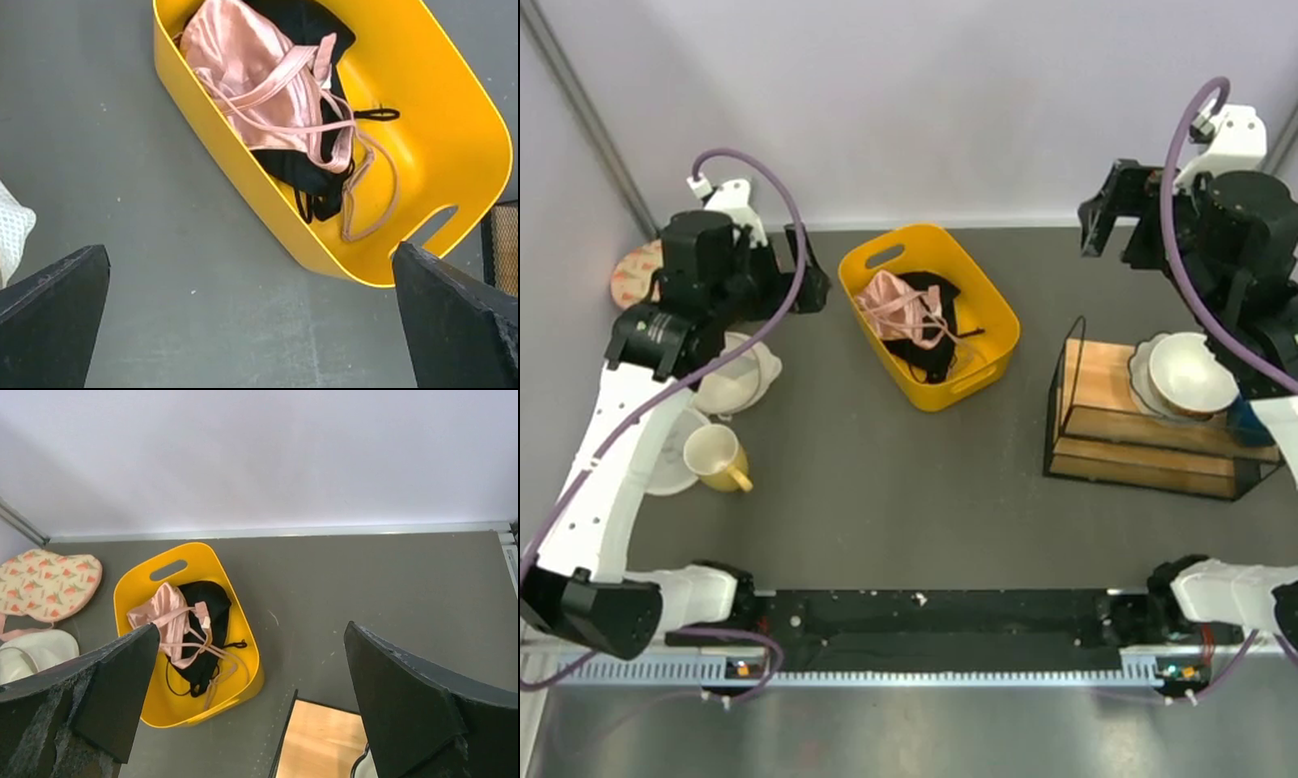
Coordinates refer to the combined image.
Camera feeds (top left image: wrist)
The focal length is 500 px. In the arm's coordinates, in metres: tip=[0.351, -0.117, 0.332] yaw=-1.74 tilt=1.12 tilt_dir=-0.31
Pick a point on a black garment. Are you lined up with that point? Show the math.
Black garment: pixel (297, 14)
Going straight down, the gripper lands at: (153, 292)
Offset right in the image ≈ 0.113 m
Offset up in the image ≈ 0.249 m
Image right, in the arm's axes = (cos(yaw), sin(yaw)) = (cos(-1.74), sin(-1.74)) = (-0.168, -0.986)
Image up, in the arm's axes = (-sin(yaw), cos(yaw)) = (0.986, -0.168)
Move = offset right · image right + offset up · image up = 0.113 · (-0.168, -0.986) + 0.249 · (0.986, -0.168) = (0.227, -0.153) m
Goal = tip + move = (0.351, -0.117) + (0.227, -0.153) = (0.578, -0.270) m
Distance to move = √(0.227² + (-0.153)²) = 0.274 m
Lined up (within 0.02 m)? 0.274 ≥ 0.02, so no
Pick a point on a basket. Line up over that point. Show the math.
Basket: pixel (429, 130)
Going straight down, the gripper lands at: (153, 292)
Offset right in the image ≈ 0.260 m
Offset up in the image ≈ 0.160 m
Image right, in the arm's axes = (cos(yaw), sin(yaw)) = (cos(-1.74), sin(-1.74)) = (-0.168, -0.986)
Image up, in the arm's axes = (-sin(yaw), cos(yaw)) = (0.986, -0.168)
Move = offset right · image right + offset up · image up = 0.260 · (-0.168, -0.986) + 0.160 · (0.986, -0.168) = (0.114, -0.283) m
Goal = tip + move = (0.351, -0.117) + (0.114, -0.283) = (0.465, -0.400) m
Distance to move = √(0.114² + (-0.283)²) = 0.305 m
Lined up before moving (within 0.02 m)? 0.305 ≥ 0.02, so no
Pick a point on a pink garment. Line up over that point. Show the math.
Pink garment: pixel (258, 78)
Going straight down, the gripper lands at: (153, 292)
Offset right in the image ≈ 0.073 m
Offset up in the image ≈ 0.178 m
Image right, in the arm's axes = (cos(yaw), sin(yaw)) = (cos(-1.74), sin(-1.74)) = (-0.168, -0.986)
Image up, in the arm's axes = (-sin(yaw), cos(yaw)) = (0.986, -0.168)
Move = offset right · image right + offset up · image up = 0.073 · (-0.168, -0.986) + 0.178 · (0.986, -0.168) = (0.163, -0.102) m
Goal = tip + move = (0.351, -0.117) + (0.163, -0.102) = (0.514, -0.219) m
Distance to move = √(0.163² + (-0.102)²) = 0.192 m
Lined up before moving (within 0.02 m)? 0.192 ≥ 0.02, so no
